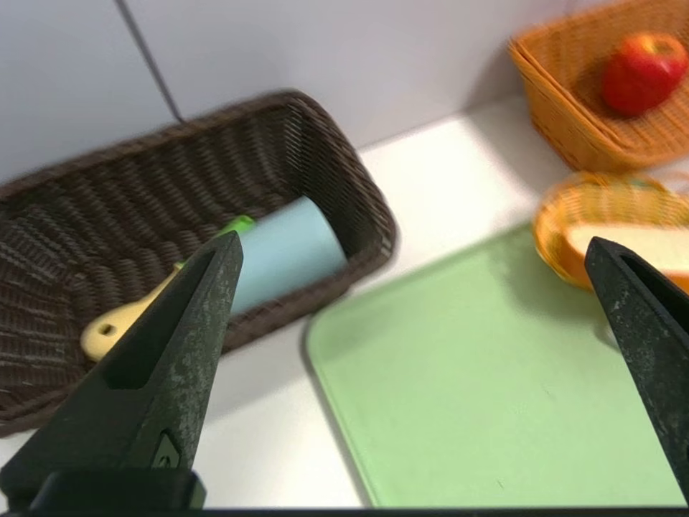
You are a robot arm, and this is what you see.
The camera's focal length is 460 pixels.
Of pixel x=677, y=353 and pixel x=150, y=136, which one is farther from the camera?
Pixel x=150, y=136.
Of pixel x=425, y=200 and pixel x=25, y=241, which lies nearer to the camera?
Pixel x=25, y=241.
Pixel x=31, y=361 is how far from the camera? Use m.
0.345 m.
